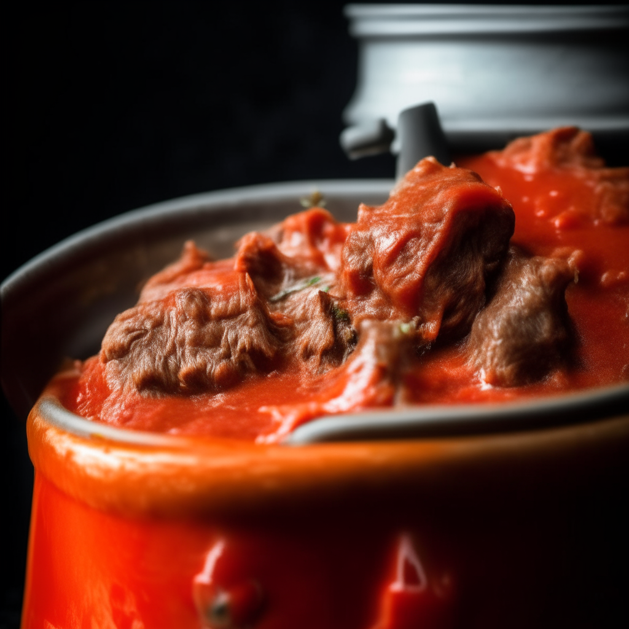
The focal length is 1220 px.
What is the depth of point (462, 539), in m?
0.264
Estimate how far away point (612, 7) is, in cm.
35.0
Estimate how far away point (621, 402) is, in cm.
26.3
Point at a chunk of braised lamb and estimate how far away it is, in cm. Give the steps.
Pixel: (192, 339)
Opposite edges: (102, 359), (285, 320)
Span in pixels = √((285 - 102)² + (359 - 320)²) = 187 px
True span ≈ 4.7 cm
Distance from the camera = focal length × true span / span in pixels = 1220 × 4.7 / 187 = 30.7 cm
